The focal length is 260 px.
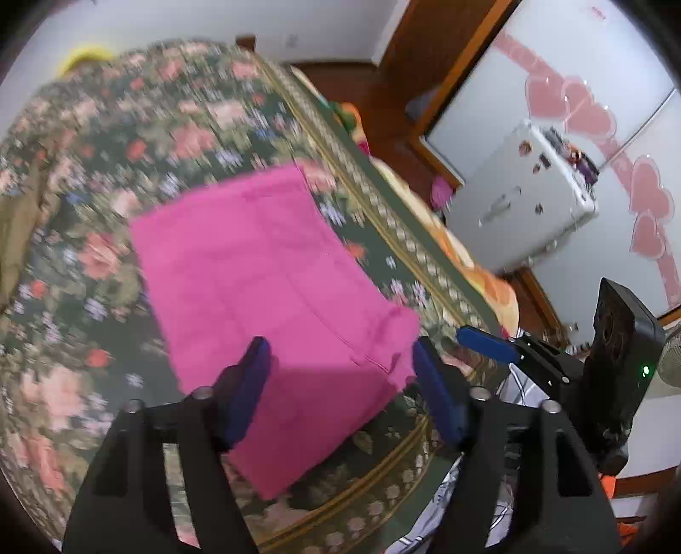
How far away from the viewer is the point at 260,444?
0.134 metres

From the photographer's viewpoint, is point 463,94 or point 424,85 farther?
point 424,85

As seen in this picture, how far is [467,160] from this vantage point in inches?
43.44

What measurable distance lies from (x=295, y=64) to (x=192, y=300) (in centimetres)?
193.9

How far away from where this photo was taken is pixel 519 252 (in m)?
0.741

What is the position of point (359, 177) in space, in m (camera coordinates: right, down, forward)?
(0.022, -0.126, 0.324)

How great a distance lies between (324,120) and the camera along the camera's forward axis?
34.5 cm

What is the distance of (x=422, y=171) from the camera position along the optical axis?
4.085 feet

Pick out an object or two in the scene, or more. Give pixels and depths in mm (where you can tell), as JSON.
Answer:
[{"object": "pink pants", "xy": [264, 273], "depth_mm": 201}, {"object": "white case", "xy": [524, 205], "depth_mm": 674}, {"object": "floral blanket", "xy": [98, 256]}]

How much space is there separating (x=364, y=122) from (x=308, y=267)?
4.609 ft

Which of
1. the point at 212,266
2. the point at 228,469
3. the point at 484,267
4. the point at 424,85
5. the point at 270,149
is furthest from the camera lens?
the point at 424,85

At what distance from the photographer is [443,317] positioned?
0.818 ft

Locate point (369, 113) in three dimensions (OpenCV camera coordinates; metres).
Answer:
(0.162, -0.975, 1.372)

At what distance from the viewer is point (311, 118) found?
0.339 metres

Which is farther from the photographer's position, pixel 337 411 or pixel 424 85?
pixel 424 85

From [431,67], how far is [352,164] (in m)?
1.851

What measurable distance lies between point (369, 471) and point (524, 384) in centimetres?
26.9

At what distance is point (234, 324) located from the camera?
172 mm
